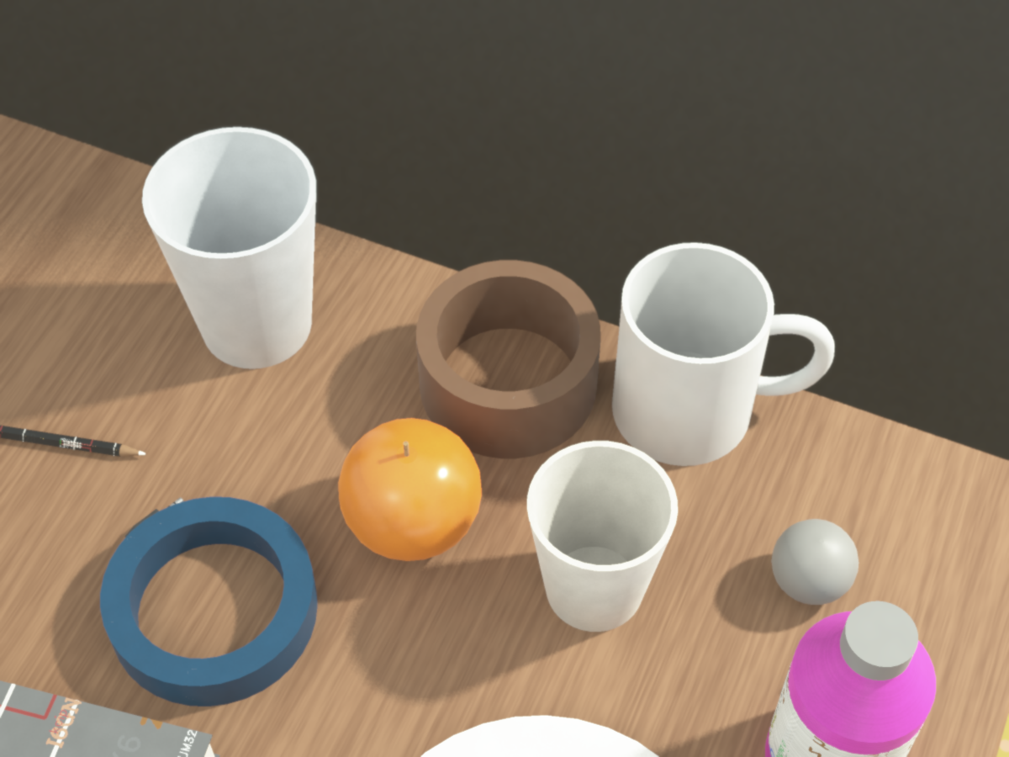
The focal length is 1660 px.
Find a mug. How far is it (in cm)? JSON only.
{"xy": [699, 323], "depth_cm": 90.2}
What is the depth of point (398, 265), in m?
0.966
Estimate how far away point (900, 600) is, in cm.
84.2
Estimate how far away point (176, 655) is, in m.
0.798
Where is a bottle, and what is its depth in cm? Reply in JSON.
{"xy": [854, 687], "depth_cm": 69.3}
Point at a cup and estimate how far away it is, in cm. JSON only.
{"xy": [599, 527], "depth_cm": 84.3}
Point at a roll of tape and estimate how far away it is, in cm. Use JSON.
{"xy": [183, 537], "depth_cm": 84.6}
